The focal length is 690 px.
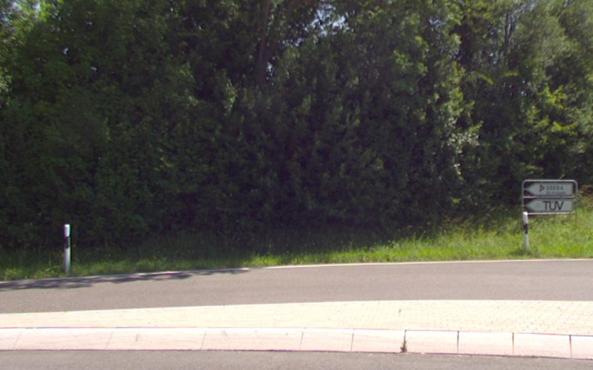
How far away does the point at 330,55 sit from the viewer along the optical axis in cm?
1780

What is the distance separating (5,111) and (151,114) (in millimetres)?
3581

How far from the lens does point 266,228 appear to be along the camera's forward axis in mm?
18615

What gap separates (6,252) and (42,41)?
5.20m

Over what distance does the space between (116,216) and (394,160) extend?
7437 millimetres

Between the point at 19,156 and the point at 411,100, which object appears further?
the point at 411,100

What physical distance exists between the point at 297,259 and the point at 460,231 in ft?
18.3

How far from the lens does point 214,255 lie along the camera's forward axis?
17.5 meters

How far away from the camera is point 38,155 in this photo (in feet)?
57.1

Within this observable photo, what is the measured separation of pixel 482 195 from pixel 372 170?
388cm

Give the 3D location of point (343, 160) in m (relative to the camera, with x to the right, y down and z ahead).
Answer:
(1.26, -0.63, 18.13)

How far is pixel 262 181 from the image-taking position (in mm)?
18452

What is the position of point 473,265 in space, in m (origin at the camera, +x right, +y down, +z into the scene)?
(3.77, 1.66, 14.43)

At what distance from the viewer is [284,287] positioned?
38.7ft

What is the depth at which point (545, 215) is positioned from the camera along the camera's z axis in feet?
62.1

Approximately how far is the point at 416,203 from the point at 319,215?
9.24 ft

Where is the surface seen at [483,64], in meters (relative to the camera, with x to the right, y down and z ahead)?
(5.70, -3.56, 20.67)

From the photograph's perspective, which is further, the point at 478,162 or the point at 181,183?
the point at 478,162

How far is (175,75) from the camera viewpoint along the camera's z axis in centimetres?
1753

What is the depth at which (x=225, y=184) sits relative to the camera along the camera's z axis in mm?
18381

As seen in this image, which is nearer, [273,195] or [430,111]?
[273,195]

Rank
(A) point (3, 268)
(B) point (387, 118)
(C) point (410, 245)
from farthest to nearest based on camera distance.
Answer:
(B) point (387, 118), (C) point (410, 245), (A) point (3, 268)

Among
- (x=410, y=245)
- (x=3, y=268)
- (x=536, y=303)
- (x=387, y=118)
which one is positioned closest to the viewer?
(x=536, y=303)
